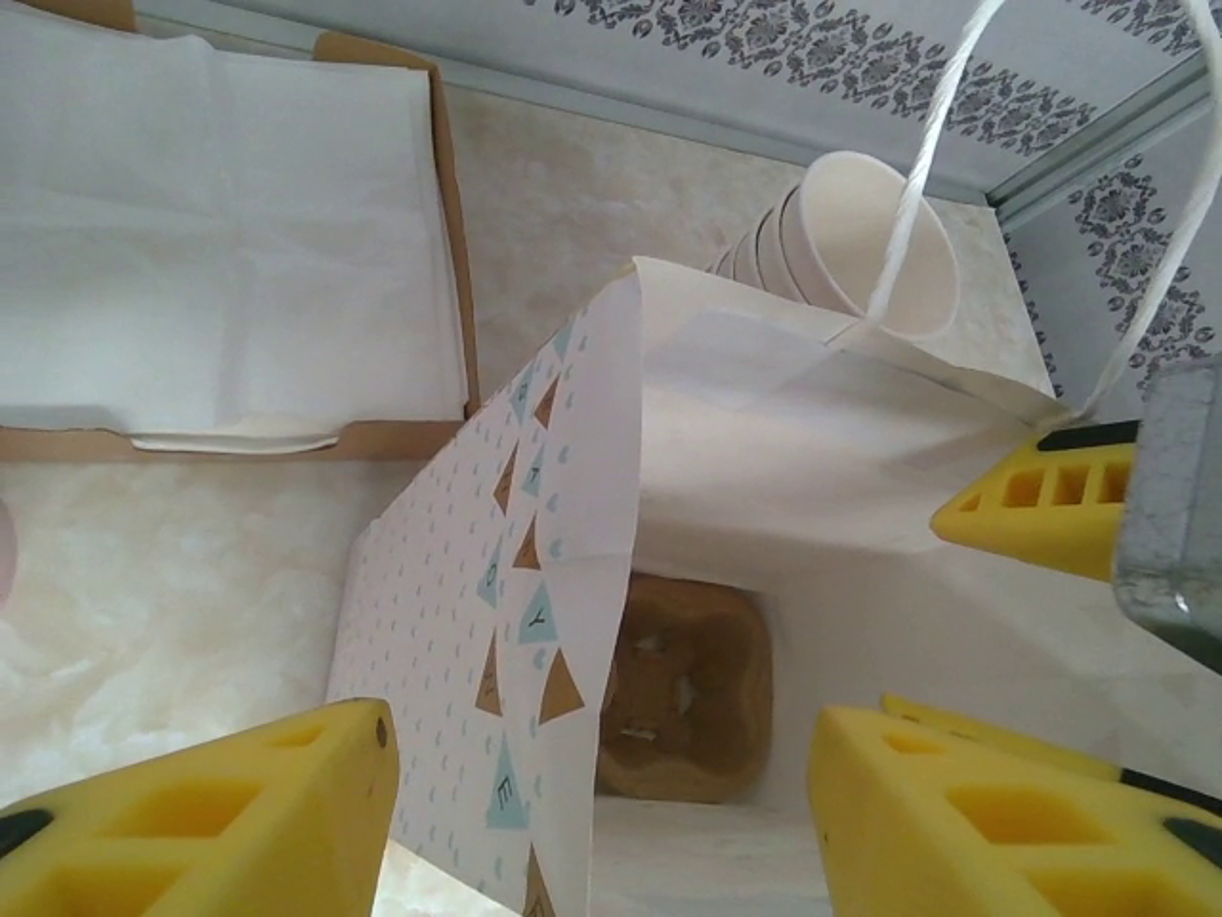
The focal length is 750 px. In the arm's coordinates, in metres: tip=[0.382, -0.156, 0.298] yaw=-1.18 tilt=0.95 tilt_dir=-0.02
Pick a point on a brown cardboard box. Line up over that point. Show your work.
Brown cardboard box: pixel (371, 438)
Where the gripper would land: (303, 754)
Offset right in the picture ≈ 0.011 m
Offset up in the picture ≈ 0.138 m
Picture right, in the arm's axes = (cos(yaw), sin(yaw)) = (cos(-1.18), sin(-1.18)) = (0.381, -0.925)
Picture up, in the arm's axes = (-sin(yaw), cos(yaw)) = (0.925, 0.381)
Move = offset right × picture right + offset up × picture up = 0.011 × (0.381, -0.925) + 0.138 × (0.925, 0.381) = (0.132, 0.042) m
Goal = tip + move = (0.382, -0.156) + (0.132, 0.042) = (0.514, -0.114) m
Length of the move = √(0.132² + 0.042²) = 0.139 m
Lined up already (within 0.02 m)? 0.139 ≥ 0.02, so no
